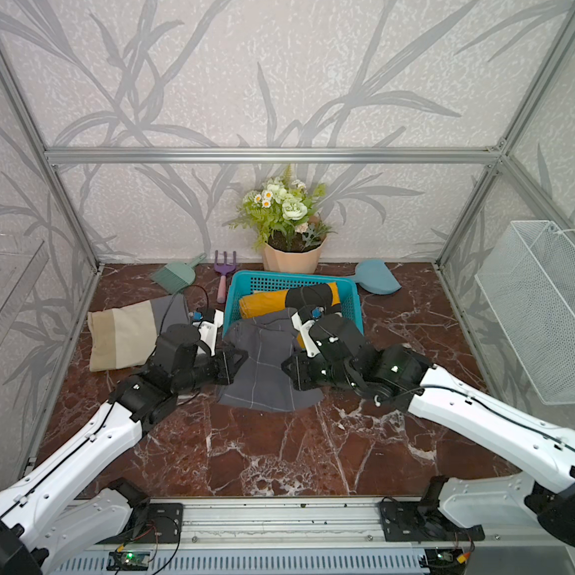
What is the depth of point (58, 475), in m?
0.446
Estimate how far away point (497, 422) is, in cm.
44.4
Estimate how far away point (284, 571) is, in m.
0.706
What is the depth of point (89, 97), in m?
0.872
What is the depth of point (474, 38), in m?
0.788
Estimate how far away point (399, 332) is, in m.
1.055
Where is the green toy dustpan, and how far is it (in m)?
(175, 278), 1.184 m
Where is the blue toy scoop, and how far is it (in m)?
(374, 276), 1.191 m
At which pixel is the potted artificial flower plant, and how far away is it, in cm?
(280, 220), 92.3 cm
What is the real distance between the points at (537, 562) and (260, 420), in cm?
60.9
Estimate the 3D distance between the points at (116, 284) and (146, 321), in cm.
20.8
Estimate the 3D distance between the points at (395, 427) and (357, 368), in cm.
44.4
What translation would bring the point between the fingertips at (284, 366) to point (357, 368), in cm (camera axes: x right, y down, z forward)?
9.0, -3.9, -20.2
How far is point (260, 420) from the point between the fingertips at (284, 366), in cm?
22.7
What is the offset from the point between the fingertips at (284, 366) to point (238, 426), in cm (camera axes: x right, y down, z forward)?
-9.8, 17.2, 13.9
